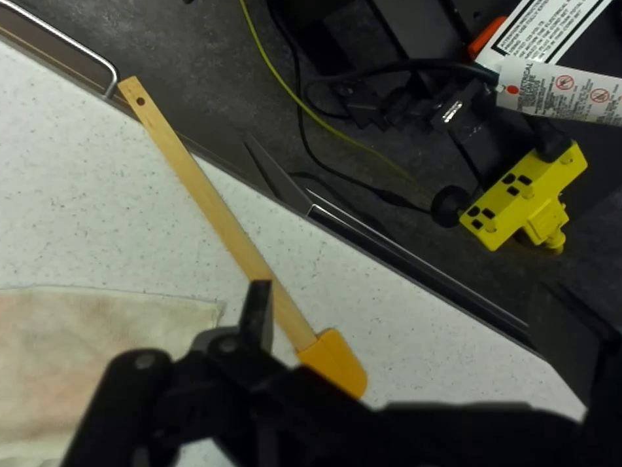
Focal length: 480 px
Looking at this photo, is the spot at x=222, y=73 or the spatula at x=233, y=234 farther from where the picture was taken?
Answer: the spot at x=222, y=73
